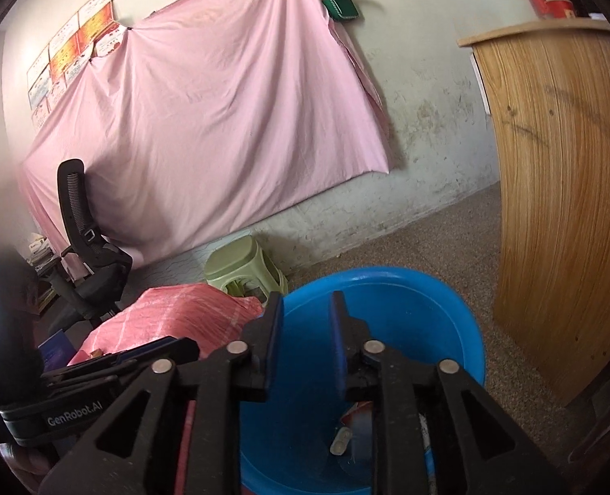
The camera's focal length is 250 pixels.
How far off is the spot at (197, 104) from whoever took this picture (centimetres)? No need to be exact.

80 centimeters

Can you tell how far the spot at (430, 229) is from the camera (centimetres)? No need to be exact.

106 centimeters

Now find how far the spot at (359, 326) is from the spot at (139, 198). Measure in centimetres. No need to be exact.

117 centimeters

